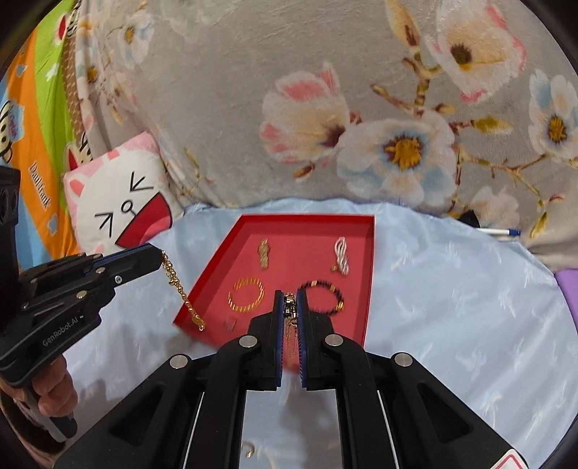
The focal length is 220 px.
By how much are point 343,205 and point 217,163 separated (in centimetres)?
30.1

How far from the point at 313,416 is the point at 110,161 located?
2.402ft

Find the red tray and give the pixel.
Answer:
(369, 274)

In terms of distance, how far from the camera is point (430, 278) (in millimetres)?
276

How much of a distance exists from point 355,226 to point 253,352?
0.31 m

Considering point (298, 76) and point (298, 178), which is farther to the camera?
point (298, 178)

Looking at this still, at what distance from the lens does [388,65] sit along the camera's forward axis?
0.697 ft

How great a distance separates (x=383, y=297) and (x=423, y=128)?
26.0 centimetres

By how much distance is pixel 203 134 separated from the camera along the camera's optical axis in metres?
0.43

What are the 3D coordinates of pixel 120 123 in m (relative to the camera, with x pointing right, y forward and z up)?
(-0.559, 0.498, 0.391)

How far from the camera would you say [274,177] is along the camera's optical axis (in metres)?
0.47

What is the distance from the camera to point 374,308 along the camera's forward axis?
27.6 centimetres

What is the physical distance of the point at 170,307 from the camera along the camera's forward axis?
0.34m

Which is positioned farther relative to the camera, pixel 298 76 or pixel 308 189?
pixel 308 189

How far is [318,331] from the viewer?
0.290 ft

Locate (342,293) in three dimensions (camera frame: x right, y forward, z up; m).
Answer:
(0.073, 0.298, -0.071)

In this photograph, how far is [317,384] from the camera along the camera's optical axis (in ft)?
0.22

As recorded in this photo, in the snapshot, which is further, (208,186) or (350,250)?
(208,186)
